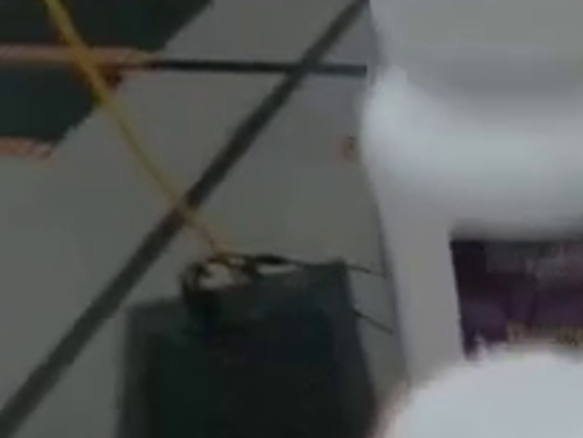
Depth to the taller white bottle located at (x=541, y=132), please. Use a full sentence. The estimated depth of the taller white bottle located at (x=541, y=132) from the camera is 0.5 feet.
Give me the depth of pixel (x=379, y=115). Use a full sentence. By my estimate, pixel (x=379, y=115) is 0.5 feet from the camera.
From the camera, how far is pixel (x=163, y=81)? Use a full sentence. The distance from the camera to pixel (x=163, y=81) is 9.1 feet.
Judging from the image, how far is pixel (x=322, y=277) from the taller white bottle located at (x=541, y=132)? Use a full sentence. The real-world distance between pixel (x=322, y=277) and the taller white bottle located at (x=541, y=132) is approximately 2.8 feet.
